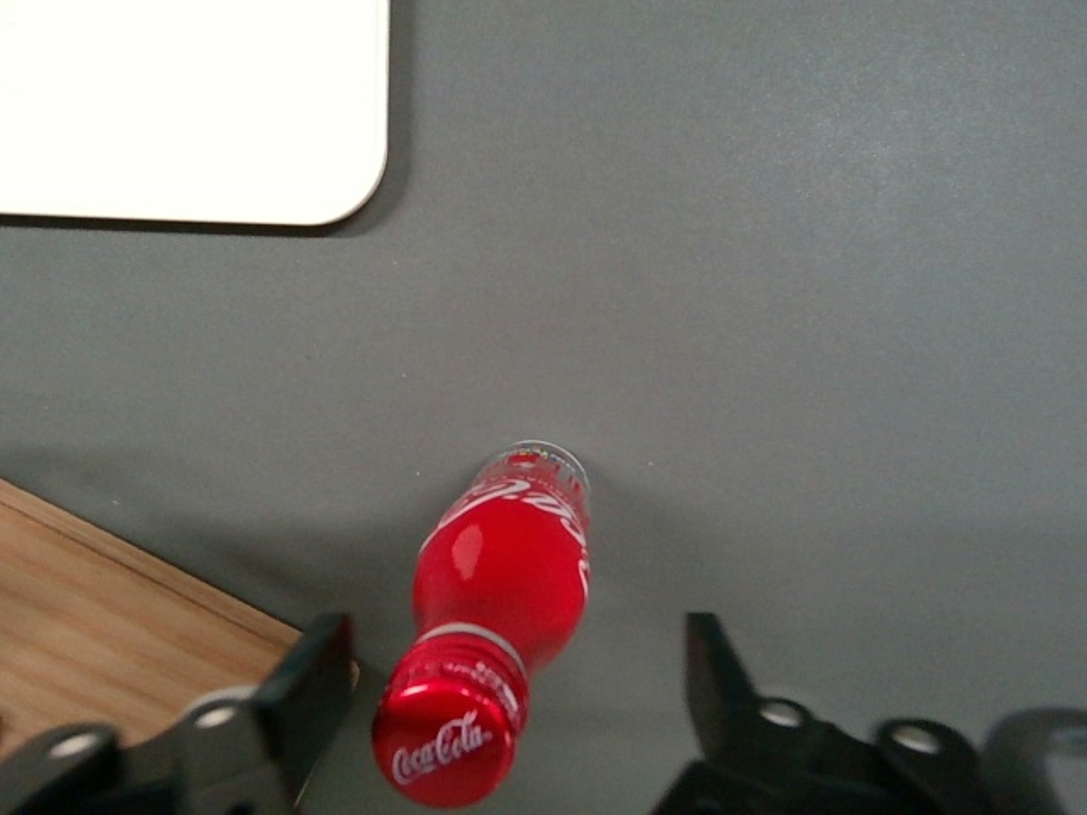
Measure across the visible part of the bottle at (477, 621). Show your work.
Actual size ≈ 4.2 cm
Opposite edges: (412, 604), (563, 645)
Size in the image = √((563 - 412)² + (645 - 604)²) = 156 px
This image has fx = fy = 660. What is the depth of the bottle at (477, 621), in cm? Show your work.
Distance = focal length · actual size / size in the image = 660 · 4.2 / 156 = 17.8 cm
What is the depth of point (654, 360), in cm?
29.4
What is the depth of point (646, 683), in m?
0.312
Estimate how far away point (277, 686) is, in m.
0.114
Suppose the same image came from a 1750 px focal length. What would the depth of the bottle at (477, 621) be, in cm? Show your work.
Distance = focal length · actual size / size in the image = 1750 · 4.2 / 156 = 47.1 cm
